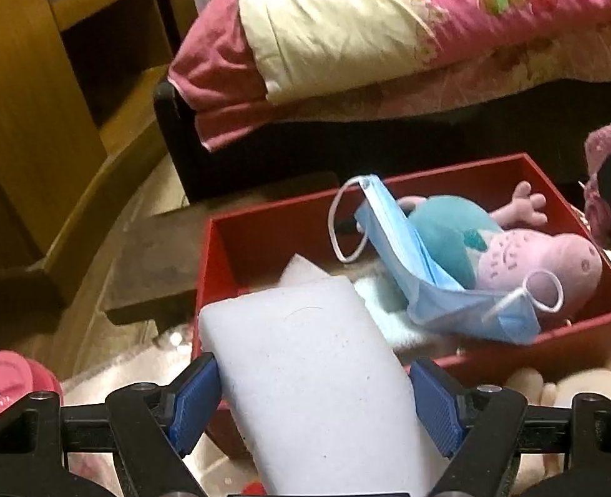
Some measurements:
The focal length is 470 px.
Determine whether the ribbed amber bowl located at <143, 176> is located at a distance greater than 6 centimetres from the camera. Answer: I can't answer that: there isn't a ribbed amber bowl in the photo.
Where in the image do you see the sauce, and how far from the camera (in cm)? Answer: I can't see the sauce here.
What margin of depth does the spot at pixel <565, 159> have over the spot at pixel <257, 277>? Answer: 13 centimetres farther.
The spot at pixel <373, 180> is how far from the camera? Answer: That's 33 centimetres.
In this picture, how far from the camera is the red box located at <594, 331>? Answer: 24 centimetres from the camera.
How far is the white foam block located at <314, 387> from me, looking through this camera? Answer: Close to 13 centimetres.
